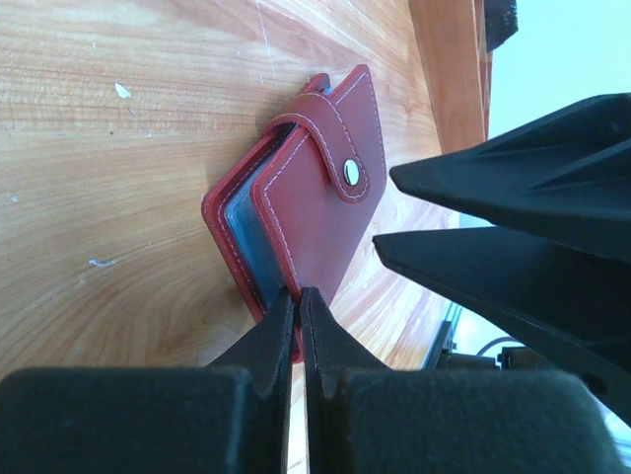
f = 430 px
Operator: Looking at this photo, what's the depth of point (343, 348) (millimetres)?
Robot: About 90 mm.
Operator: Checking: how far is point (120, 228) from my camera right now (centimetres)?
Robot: Roughly 9.8 cm from the viewpoint.
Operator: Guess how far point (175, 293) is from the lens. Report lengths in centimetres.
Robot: Its depth is about 11.5 cm.
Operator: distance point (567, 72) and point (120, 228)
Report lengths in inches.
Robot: I'd say 28.9 in.
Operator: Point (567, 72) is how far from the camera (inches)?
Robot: Estimated at 25.5 in.
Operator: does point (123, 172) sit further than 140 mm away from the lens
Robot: Nope
